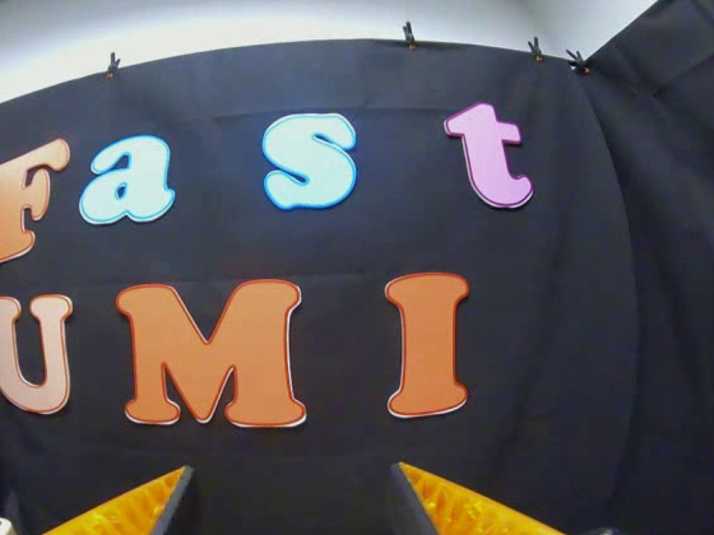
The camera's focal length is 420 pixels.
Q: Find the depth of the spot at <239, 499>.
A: about 66.7 cm
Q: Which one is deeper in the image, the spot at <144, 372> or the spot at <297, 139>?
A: the spot at <297, 139>
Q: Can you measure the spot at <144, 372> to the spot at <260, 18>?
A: about 109.9 cm
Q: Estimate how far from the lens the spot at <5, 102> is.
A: about 79.7 cm
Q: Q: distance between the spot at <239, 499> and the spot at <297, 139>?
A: about 83.6 cm
